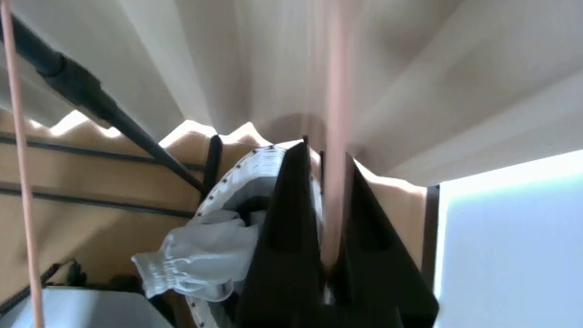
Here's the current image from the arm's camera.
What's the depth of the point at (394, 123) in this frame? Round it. ~30 in
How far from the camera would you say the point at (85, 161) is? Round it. ~38 in
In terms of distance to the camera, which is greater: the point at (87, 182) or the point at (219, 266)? the point at (87, 182)
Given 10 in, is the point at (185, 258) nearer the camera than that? no
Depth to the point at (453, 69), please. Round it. ~20 in
